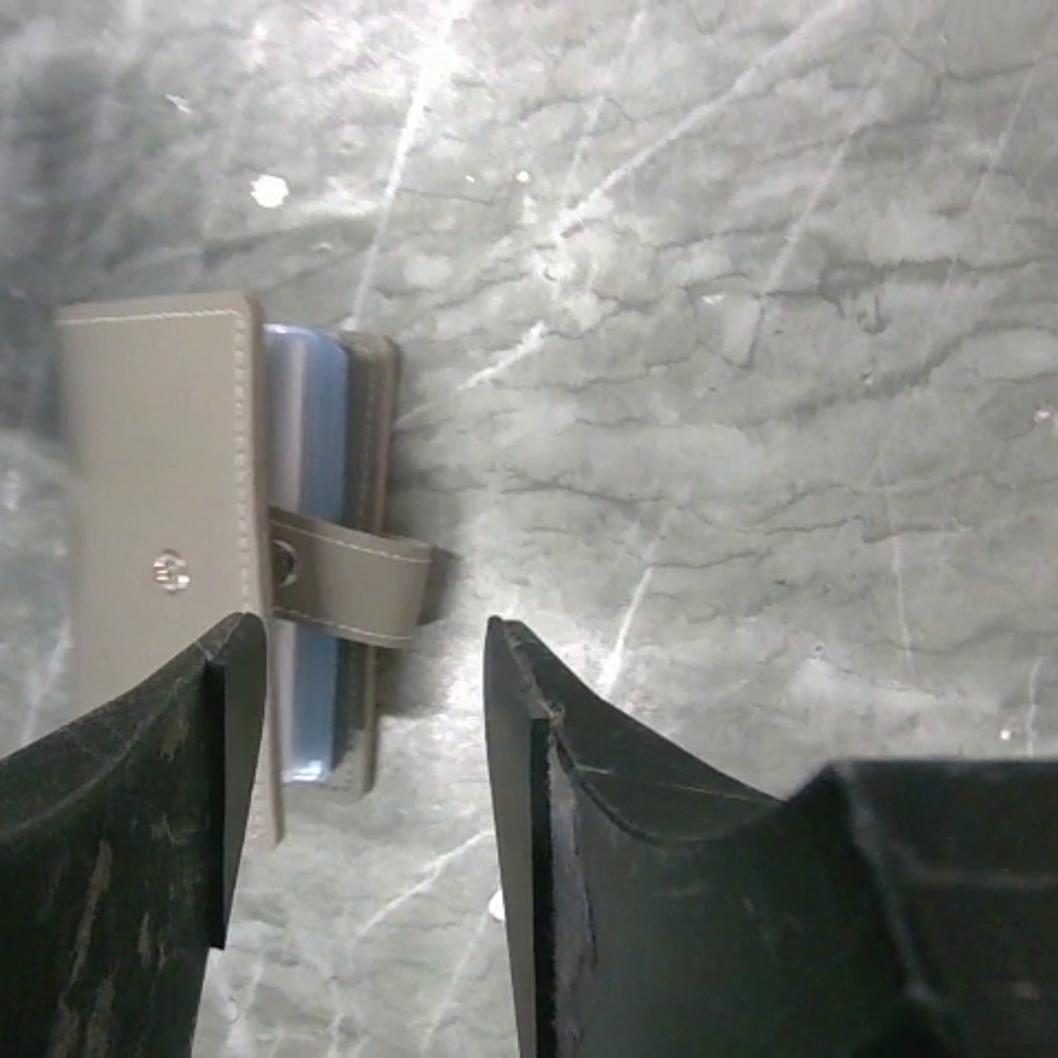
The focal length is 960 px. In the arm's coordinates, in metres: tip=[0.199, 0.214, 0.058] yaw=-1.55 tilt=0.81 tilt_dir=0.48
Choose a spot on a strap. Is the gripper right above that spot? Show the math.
Strap: pixel (349, 574)
Spot straight below the gripper: (490, 579)
Offset right in the image ≈ -0.018 m
Offset up in the image ≈ 0.004 m
Image right, in the arm's axes = (cos(yaw), sin(yaw)) = (cos(-1.55), sin(-1.55)) = (0.021, -1.000)
Image up, in the arm's axes = (-sin(yaw), cos(yaw)) = (1.000, 0.021)
Move = offset right · image right + offset up · image up = -0.018 · (0.021, -1.000) + 0.004 · (1.000, 0.021) = (0.004, 0.018) m
New position = tip + move = (0.199, 0.214) + (0.004, 0.018) = (0.203, 0.232) m
Distance to move = √(0.004² + 0.018²) = 0.018 m
Lined up (within 0.02 m)? 0.018 < 0.02, so yes
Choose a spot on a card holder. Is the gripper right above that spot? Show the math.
Card holder: pixel (188, 556)
Spot straight below the gripper: (490, 579)
Offset right in the image ≈ -0.047 m
Offset up in the image ≈ 0.007 m
Image right, in the arm's axes = (cos(yaw), sin(yaw)) = (cos(-1.55), sin(-1.55)) = (0.021, -1.000)
Image up, in the arm's axes = (-sin(yaw), cos(yaw)) = (1.000, 0.021)
Move = offset right · image right + offset up · image up = -0.047 · (0.021, -1.000) + 0.007 · (1.000, 0.021) = (0.006, 0.047) m
New position = tip + move = (0.199, 0.214) + (0.006, 0.047) = (0.205, 0.261) m
Distance to move = √(0.006² + 0.047²) = 0.047 m
Lined up (within 0.02 m)? 0.047 ≥ 0.02, so no
